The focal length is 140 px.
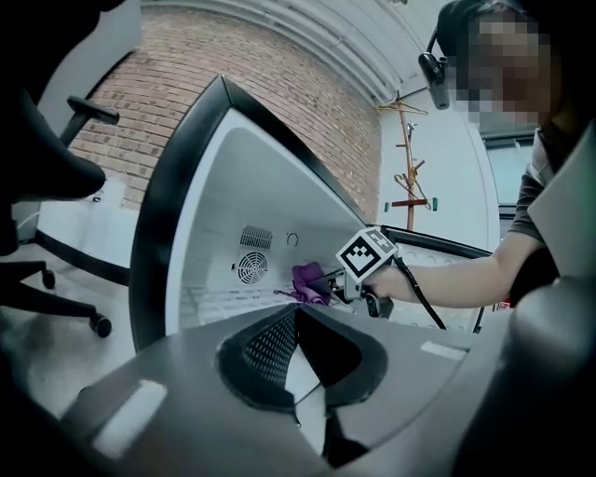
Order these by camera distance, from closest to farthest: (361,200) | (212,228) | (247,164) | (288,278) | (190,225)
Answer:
(190,225)
(247,164)
(212,228)
(288,278)
(361,200)

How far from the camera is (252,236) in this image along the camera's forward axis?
0.33m

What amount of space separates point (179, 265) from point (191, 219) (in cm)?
2.7

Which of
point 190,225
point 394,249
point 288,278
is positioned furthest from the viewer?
point 288,278

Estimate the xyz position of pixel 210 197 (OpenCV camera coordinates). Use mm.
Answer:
(-171, -76, 248)

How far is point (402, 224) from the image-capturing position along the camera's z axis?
45.39 inches

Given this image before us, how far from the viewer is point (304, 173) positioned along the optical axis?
13.3 centimetres

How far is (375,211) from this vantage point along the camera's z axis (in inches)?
54.41

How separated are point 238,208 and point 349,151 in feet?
4.12

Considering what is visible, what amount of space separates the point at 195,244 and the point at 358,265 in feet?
0.98

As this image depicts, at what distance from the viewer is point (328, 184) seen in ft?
0.53

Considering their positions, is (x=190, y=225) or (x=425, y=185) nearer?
(x=190, y=225)

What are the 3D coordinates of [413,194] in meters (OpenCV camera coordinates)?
(0.595, -0.215, 0.584)

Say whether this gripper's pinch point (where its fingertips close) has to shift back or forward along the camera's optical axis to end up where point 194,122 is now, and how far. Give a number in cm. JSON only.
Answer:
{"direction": "back", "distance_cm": 5.3}

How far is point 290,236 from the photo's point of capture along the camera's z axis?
41.3 centimetres

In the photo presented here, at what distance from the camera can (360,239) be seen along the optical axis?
21.7 cm

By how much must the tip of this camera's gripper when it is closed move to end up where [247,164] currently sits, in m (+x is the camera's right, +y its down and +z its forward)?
(-0.058, -0.126, 0.018)

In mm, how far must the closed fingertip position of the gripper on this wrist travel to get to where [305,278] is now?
226

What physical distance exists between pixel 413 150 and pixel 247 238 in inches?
69.69

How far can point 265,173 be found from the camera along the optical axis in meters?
0.14

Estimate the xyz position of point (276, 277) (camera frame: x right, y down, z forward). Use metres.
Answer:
(-0.060, 0.115, 0.383)

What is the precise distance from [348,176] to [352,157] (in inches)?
8.39

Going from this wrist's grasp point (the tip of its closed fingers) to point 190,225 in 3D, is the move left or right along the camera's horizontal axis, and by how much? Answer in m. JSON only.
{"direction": "left", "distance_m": 0.068}

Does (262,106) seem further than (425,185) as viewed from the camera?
No

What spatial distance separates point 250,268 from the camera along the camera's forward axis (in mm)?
322

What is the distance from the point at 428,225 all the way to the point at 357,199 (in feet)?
2.20

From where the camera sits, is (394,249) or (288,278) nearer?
(394,249)
